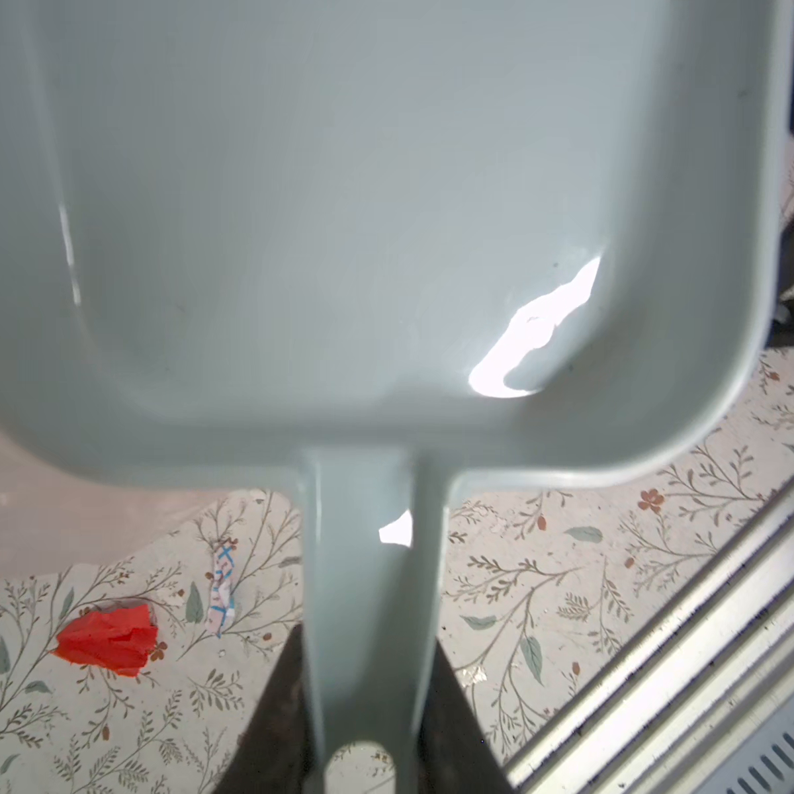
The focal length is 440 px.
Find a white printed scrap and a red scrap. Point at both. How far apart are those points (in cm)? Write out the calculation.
White printed scrap: pixel (220, 591), depth ≈ 39.6 cm
Red scrap: pixel (107, 639), depth ≈ 39.4 cm
Offset in the image plane ≈ 10.6 cm
Depth offset = 39.6 − 39.4 = 0.2 cm
Distance = √(offset in the image plane² + depth offset²) = √(10.6² + 0.2²) = 10.6 cm
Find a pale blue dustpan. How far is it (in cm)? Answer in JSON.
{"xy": [312, 206], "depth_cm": 7.0}
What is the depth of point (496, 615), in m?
0.36
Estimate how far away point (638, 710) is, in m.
0.34
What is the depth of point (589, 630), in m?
0.35
